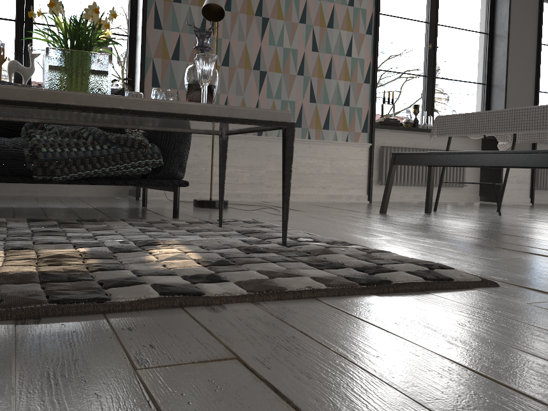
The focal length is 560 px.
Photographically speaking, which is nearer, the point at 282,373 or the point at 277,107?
the point at 282,373

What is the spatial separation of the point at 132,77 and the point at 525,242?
3.50m

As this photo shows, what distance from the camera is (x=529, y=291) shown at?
149 centimetres

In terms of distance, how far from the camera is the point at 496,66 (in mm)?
6448

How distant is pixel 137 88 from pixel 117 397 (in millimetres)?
4275

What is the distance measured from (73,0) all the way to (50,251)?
3535cm

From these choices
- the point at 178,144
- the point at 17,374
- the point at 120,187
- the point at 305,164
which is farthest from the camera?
the point at 305,164

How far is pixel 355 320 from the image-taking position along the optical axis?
3.76ft

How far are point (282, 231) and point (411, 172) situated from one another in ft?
14.4

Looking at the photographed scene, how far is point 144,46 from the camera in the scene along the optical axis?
4.63 meters

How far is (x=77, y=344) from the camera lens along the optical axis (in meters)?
0.93

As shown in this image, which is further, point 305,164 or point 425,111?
point 425,111

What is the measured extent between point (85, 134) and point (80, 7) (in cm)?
3390

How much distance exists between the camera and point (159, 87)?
15.6 feet

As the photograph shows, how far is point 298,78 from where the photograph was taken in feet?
17.3

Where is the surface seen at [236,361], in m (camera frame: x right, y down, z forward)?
(-0.06, 0.24, 0.88)

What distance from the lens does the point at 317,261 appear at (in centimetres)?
171

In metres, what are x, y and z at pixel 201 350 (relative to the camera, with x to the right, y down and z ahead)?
(-0.12, 0.23, 0.92)

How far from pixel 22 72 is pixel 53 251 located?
317 cm

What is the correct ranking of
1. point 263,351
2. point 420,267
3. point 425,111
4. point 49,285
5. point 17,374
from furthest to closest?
point 425,111
point 420,267
point 49,285
point 263,351
point 17,374

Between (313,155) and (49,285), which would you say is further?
(313,155)

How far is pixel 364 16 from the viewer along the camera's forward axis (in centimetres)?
553

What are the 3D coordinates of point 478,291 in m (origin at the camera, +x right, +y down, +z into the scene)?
(0.53, 0.22, 1.48)
